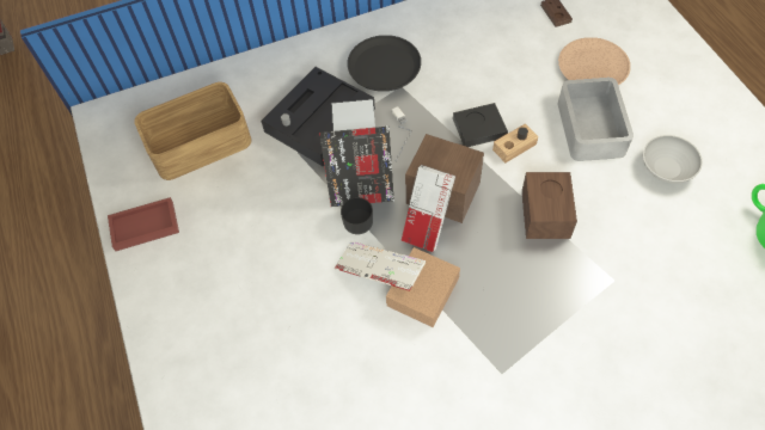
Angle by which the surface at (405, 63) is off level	0 deg
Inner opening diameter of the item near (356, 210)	0.051 m
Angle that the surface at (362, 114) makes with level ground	0 deg
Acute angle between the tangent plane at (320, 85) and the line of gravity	90 deg
